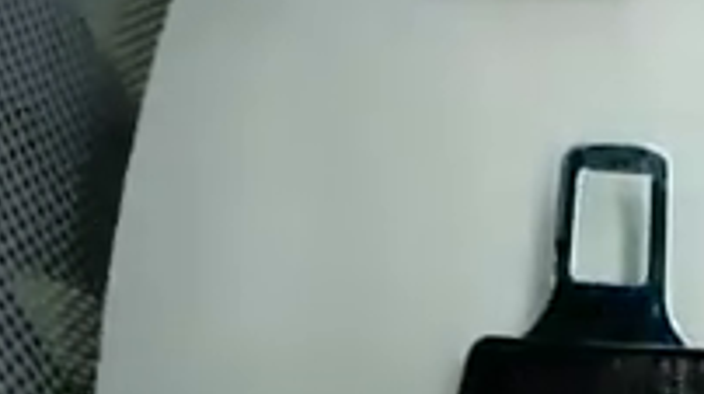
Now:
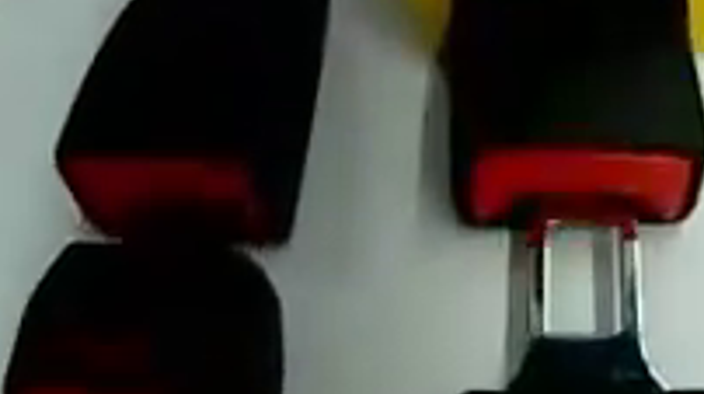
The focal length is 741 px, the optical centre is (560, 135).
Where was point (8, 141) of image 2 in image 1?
out of view
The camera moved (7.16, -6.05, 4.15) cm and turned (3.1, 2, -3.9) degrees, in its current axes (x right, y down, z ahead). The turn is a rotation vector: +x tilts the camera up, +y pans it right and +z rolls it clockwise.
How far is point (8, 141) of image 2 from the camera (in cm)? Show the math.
Match in image 1: out of view, so can't triangulate
Depth ≈ 16.8 cm
